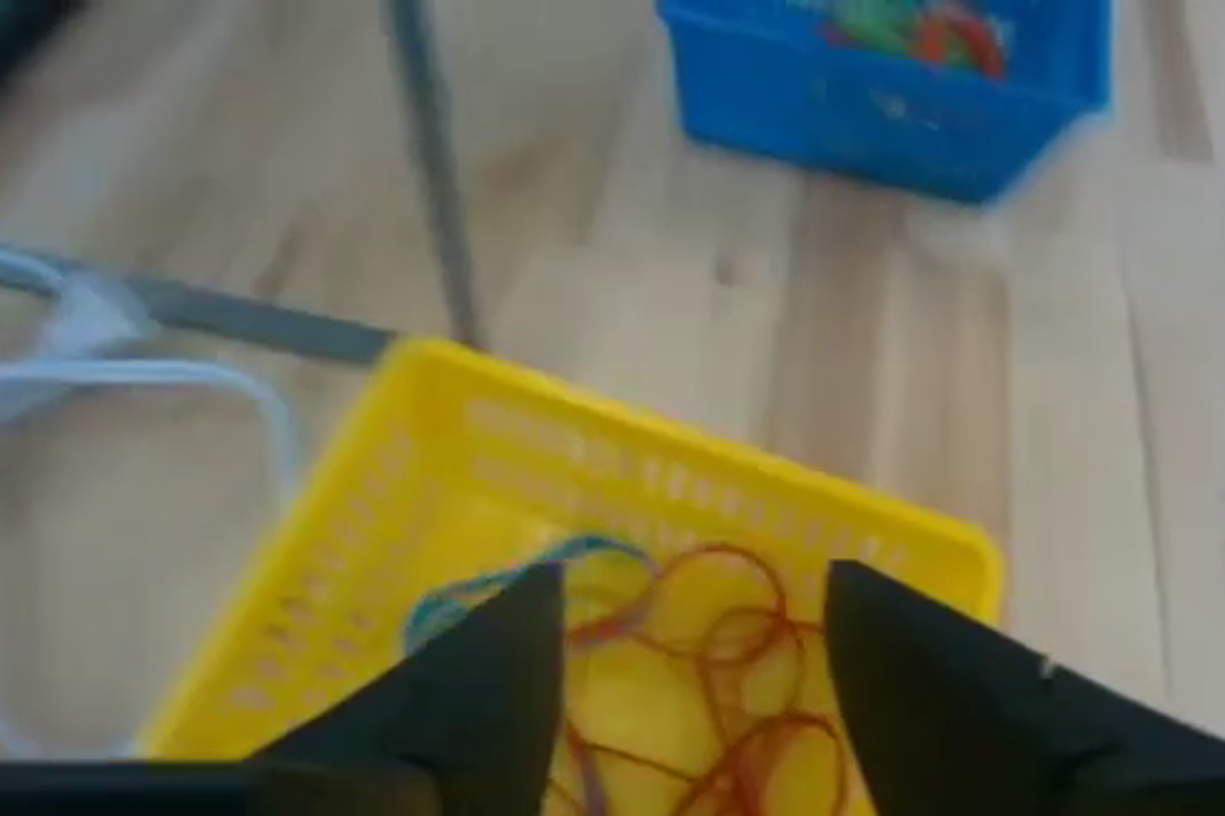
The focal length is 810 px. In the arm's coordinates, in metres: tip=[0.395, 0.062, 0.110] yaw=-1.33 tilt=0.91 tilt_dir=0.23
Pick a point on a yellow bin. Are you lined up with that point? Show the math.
Yellow bin: pixel (575, 500)
Going straight down, the gripper lands at: (668, 770)
Offset right in the image ≈ -0.025 m
Offset up in the image ≈ 0.067 m
Image right, in the arm's axes = (cos(yaw), sin(yaw)) = (cos(-1.33), sin(-1.33)) = (0.238, -0.971)
Image up, in the arm's axes = (-sin(yaw), cos(yaw)) = (0.971, 0.238)
Move = offset right × image right + offset up × image up = -0.025 × (0.238, -0.971) + 0.067 × (0.971, 0.238) = (0.059, 0.040) m
Target = tip + move = (0.395, 0.062) + (0.059, 0.040) = (0.454, 0.102) m
Length of the move = √(0.059² + 0.040²) = 0.071 m
Lined up (within 0.02 m)? 0.071 ≥ 0.02, so no
